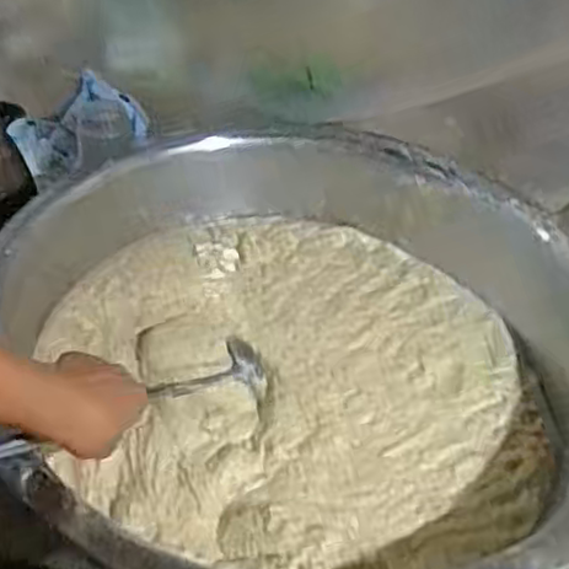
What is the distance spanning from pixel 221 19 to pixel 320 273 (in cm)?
39.5

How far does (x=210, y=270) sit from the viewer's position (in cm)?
94.2

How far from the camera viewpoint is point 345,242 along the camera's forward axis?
100.3 centimetres

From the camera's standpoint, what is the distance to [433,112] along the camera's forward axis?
3.151ft

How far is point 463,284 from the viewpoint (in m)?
0.96

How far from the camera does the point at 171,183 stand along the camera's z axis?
997 millimetres

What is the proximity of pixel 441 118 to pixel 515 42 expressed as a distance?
0.20 m

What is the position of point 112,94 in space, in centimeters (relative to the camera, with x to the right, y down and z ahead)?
(-22.8, -25.4, 105.6)

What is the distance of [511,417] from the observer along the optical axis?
2.721 ft

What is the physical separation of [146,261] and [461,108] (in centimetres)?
39.9

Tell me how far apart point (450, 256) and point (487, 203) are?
7.8 cm

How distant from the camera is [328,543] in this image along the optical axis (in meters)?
0.71

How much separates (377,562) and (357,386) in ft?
0.61

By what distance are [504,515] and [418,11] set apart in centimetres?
62.2

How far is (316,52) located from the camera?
1.12m

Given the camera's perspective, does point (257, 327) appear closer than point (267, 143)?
Yes

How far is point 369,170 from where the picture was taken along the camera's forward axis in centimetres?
99.5

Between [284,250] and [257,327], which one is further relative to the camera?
[284,250]

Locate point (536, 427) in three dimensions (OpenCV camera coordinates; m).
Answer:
(0.231, 0.128, 0.829)

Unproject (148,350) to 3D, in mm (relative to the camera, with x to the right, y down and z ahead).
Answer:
(-141, 65, 848)
